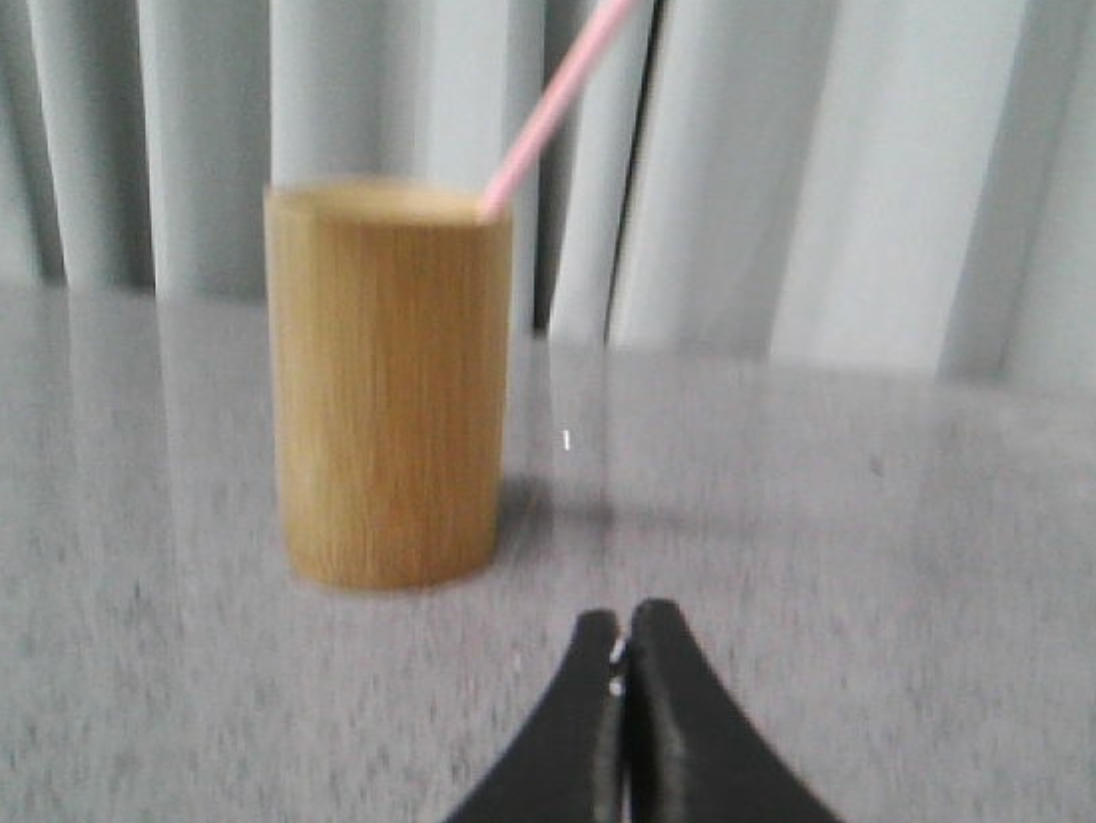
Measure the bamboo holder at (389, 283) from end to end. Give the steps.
True size ≈ 15.0 cm
Edges: (387, 182), (387, 586)
Size in the image = 586 - 182 = 404 px
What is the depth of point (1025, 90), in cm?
63.4
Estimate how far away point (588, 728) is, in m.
0.085
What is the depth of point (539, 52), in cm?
65.5
